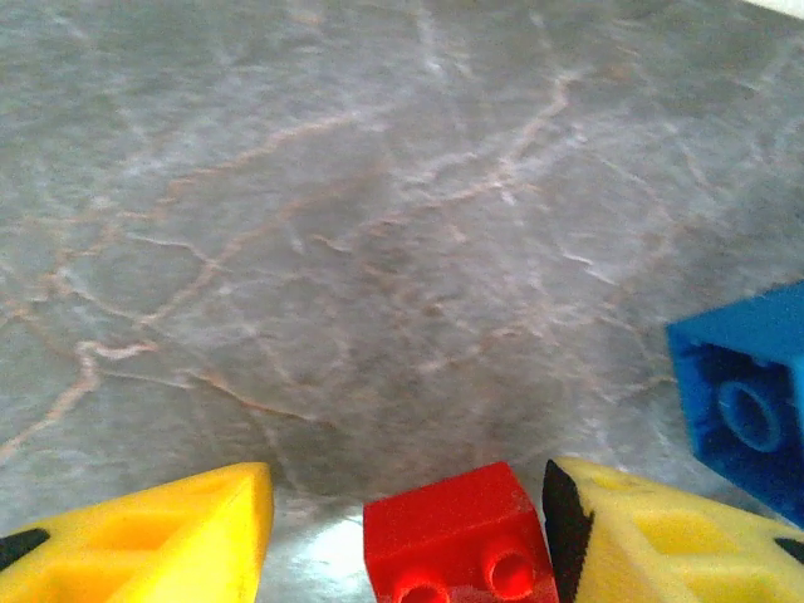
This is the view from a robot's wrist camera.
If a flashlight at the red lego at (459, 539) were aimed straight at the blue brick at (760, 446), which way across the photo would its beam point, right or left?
right

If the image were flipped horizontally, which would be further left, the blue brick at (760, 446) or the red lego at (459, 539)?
the blue brick

